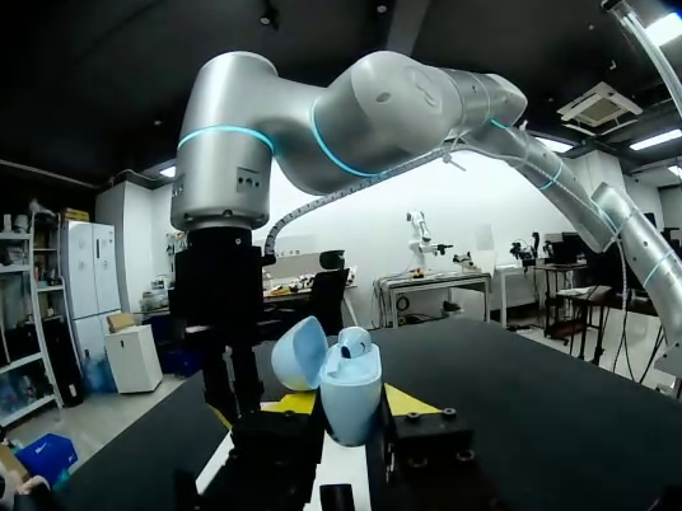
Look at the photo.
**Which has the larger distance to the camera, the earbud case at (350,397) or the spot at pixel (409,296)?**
The spot at pixel (409,296).

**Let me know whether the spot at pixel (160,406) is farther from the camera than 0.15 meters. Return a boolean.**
True

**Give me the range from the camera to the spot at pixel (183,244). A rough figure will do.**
3.2 meters.

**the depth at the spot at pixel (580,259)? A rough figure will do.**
2.2 meters.

